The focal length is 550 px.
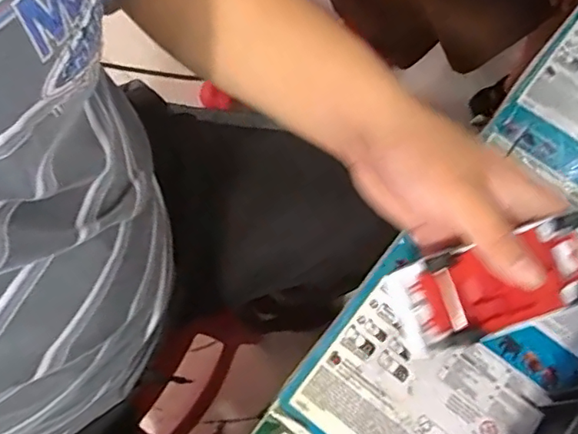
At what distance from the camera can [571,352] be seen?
1.182 feet

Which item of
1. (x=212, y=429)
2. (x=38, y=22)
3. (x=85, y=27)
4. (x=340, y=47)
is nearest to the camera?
(x=38, y=22)

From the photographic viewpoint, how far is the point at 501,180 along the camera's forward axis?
0.300 metres

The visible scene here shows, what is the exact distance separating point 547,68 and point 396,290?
9.57 inches

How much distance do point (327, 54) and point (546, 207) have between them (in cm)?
15.6

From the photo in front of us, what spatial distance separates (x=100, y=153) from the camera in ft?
1.076

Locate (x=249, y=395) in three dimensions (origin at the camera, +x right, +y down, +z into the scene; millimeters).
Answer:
(-76, 343, 1027)

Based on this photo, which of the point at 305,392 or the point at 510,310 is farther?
the point at 305,392

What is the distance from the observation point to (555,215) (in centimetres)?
31.2

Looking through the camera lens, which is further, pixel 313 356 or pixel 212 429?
pixel 212 429

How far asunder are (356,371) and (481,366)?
0.270ft

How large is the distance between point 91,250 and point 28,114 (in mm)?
115

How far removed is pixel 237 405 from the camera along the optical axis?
3.340 ft

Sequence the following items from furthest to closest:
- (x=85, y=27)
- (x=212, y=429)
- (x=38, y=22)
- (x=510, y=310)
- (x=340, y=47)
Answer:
(x=212, y=429), (x=340, y=47), (x=510, y=310), (x=85, y=27), (x=38, y=22)

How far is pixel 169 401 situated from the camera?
95.5 cm

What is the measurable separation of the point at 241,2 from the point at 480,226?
0.661 ft

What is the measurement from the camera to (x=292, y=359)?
104.1 cm

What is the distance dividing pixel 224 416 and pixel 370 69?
842mm

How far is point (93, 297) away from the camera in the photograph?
333mm

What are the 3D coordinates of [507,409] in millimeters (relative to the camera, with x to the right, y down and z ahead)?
(141, 124, 346)

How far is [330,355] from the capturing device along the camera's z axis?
0.356 meters

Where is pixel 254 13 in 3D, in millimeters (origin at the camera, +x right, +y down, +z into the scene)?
(-22, -127, 352)
